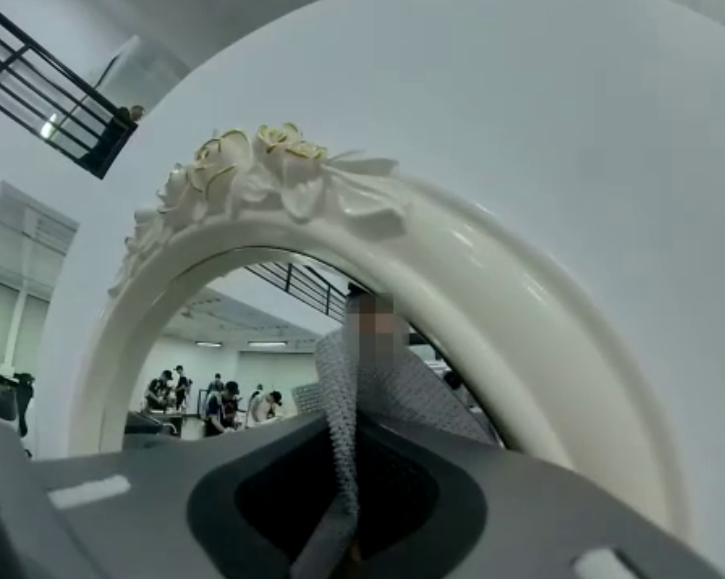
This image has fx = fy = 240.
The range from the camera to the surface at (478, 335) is 7cm.
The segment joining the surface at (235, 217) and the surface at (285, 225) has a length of 5cm.
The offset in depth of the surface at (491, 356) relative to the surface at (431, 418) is -3cm.
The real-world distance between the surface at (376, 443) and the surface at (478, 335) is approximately 5cm.
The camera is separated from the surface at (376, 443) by 8cm.
